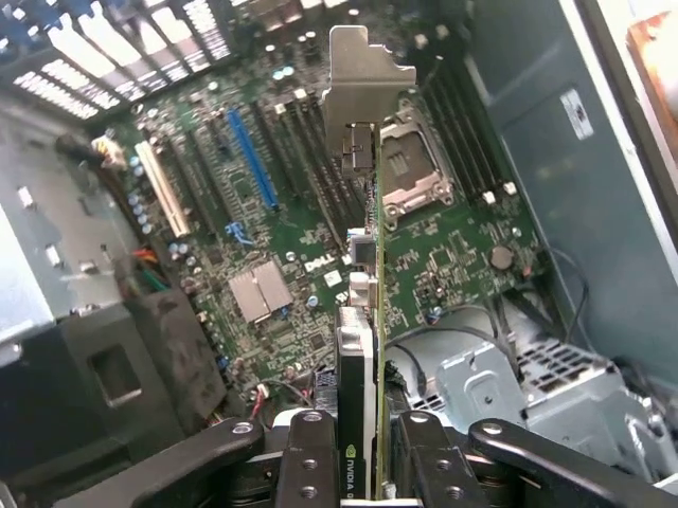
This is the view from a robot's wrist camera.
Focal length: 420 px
Depth reading at the spot at pixel (183, 211)?
~14.4 inches.
The spot at pixel (272, 389): more than 20 inches from the lens or not? Reply YES or NO.
NO.
how far between the spot at pixel (543, 291) and the spot at pixel (475, 188)
~4.7 inches.
Could you tell me how far apart the spot at pixel (67, 296) and the spot at pixel (183, 211) really are?
~5.5 inches.
distance from camera to the spot at pixel (543, 291)?
~15.3 inches.
quick check: the spot at pixel (641, 456) or the spot at pixel (475, 188) closer to cam?
The spot at pixel (641, 456).
Estimate how far the spot at pixel (225, 481) lies from the spot at pixel (272, 389) in the physical scene.
~11.3 inches.
Which is the more faraway one, the spot at pixel (225, 481) or the spot at pixel (67, 296)?
The spot at pixel (67, 296).
